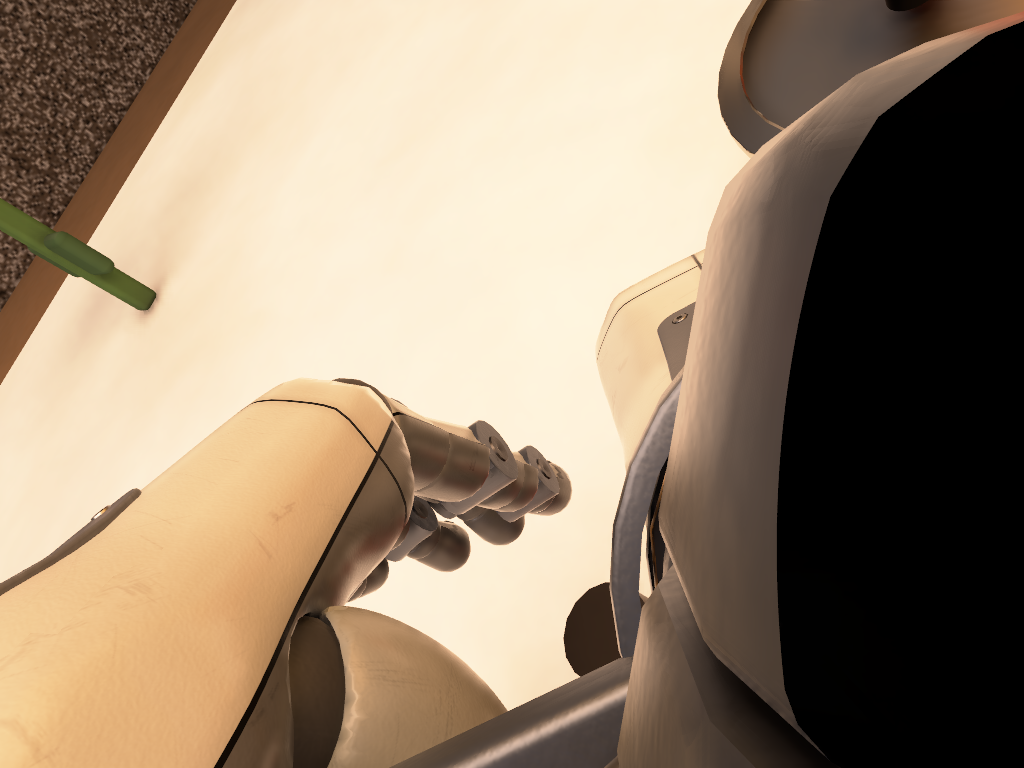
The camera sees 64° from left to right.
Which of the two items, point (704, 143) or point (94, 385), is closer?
point (704, 143)

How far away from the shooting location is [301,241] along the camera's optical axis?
28.05 inches

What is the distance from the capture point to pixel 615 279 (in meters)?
0.438

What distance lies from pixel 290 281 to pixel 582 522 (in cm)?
41.0

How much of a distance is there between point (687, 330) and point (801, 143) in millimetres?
132

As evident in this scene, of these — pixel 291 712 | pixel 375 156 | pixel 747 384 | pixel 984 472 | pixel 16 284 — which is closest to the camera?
pixel 747 384

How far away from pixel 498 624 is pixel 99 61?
5.569 m

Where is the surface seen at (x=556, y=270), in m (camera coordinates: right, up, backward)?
(0.026, 0.065, -0.473)

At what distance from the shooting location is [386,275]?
592mm

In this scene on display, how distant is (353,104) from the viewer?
788 mm

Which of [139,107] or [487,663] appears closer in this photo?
[487,663]

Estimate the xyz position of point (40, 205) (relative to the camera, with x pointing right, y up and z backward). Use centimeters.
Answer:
(-272.1, 103.0, -474.3)

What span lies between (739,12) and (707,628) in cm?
52.7

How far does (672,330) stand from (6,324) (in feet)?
16.593

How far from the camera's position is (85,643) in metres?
0.075

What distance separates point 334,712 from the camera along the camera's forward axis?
0.301 feet

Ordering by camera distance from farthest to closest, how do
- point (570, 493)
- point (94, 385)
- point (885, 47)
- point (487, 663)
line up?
point (94, 385)
point (487, 663)
point (885, 47)
point (570, 493)

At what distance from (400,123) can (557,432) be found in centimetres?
39.8

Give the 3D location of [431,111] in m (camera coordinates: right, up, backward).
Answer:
(-0.066, 0.223, -0.674)

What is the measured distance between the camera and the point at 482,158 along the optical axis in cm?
58.6

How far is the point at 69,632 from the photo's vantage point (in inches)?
2.97

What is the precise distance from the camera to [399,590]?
0.428m
